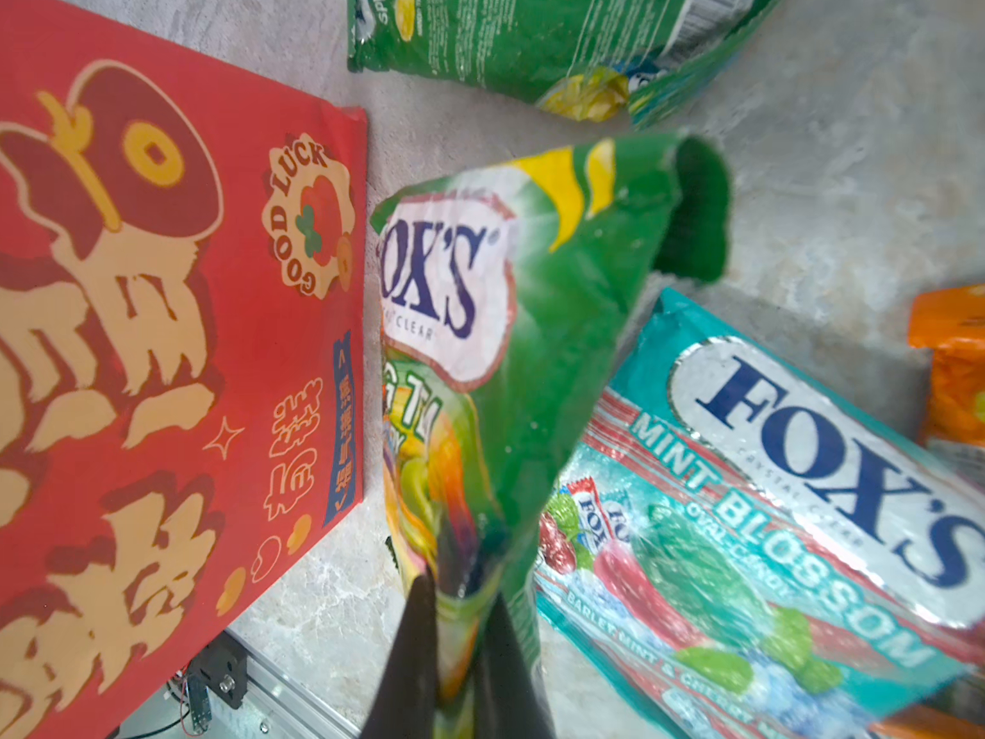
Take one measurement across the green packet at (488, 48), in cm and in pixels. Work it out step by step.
Real size ≈ 13.8 cm
Opposite edges: (348, 48), (739, 48)
Apparent size = 739 − 348 = 391 px
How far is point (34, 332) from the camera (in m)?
0.09
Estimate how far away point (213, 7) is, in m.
0.23
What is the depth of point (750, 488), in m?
0.14
